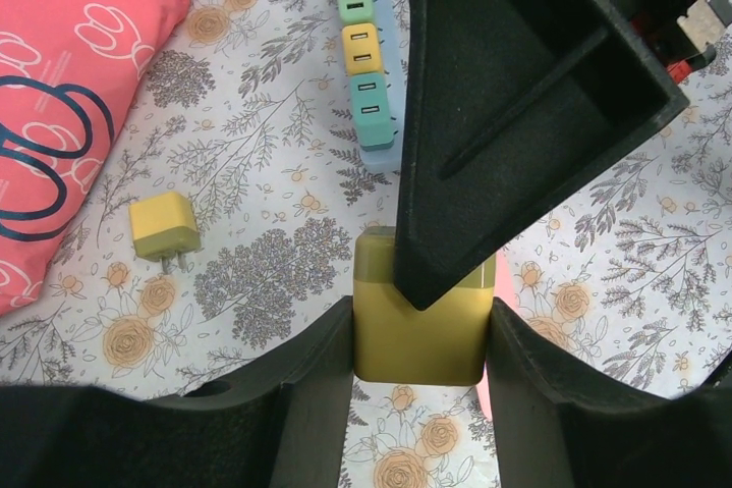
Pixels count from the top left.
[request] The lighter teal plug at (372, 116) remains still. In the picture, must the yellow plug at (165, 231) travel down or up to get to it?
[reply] up
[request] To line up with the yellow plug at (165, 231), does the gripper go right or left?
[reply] left
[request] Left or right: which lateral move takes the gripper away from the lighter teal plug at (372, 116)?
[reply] right
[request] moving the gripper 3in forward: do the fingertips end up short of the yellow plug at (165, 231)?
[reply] yes
